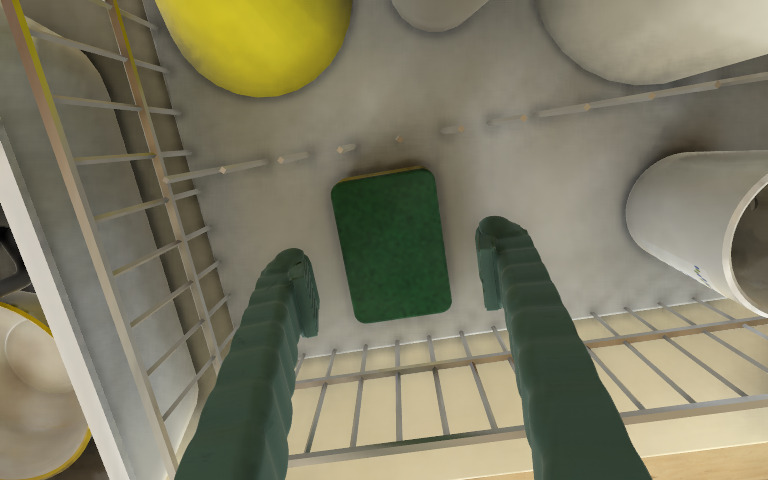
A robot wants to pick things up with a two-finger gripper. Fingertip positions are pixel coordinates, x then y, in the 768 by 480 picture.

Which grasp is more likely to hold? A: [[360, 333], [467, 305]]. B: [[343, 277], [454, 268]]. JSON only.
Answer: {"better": "B", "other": "slips"}

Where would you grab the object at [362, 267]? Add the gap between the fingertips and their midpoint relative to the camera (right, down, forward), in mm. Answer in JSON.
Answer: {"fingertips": [[331, 250], [455, 230]], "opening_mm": 87, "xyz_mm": [6, 0, 283]}

